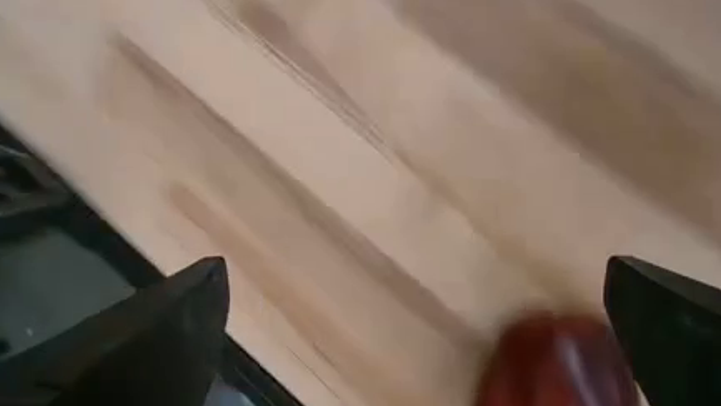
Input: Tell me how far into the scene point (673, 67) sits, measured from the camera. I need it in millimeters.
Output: approx. 198mm
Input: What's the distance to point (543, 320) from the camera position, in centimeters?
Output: approx. 23.5cm
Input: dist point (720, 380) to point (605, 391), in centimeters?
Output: approx. 11.9cm
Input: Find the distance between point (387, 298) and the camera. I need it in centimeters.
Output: approx. 26.1cm
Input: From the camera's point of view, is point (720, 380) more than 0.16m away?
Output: no
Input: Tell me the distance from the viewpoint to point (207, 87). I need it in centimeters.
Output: approx. 27.3cm
